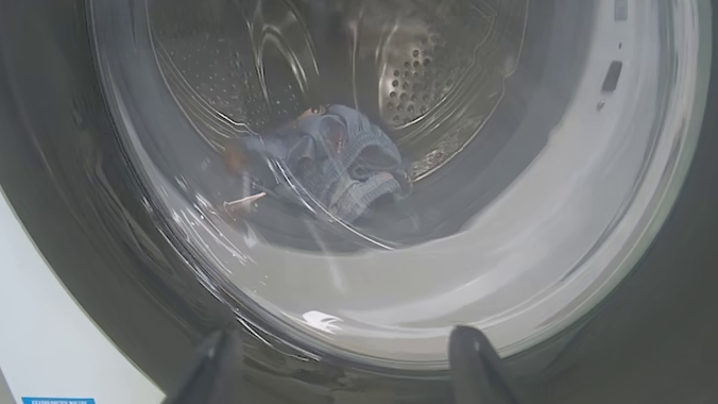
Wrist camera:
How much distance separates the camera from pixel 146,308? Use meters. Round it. 0.36
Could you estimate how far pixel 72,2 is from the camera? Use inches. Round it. 12
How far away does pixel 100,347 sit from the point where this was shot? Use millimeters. 436
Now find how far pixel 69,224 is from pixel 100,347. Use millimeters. 151
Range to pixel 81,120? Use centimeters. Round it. 32
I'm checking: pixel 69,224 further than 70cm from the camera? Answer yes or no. No.
